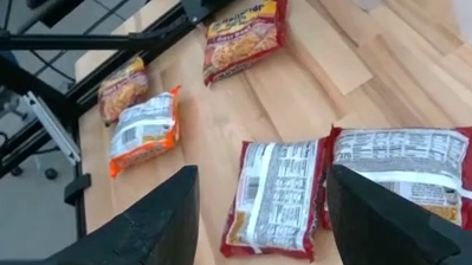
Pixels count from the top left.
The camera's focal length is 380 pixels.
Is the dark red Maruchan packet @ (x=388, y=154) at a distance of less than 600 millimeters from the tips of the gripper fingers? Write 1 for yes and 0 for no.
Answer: 1
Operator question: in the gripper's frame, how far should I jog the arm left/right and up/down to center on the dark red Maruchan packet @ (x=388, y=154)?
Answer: right 143 millimeters; down 113 millimeters
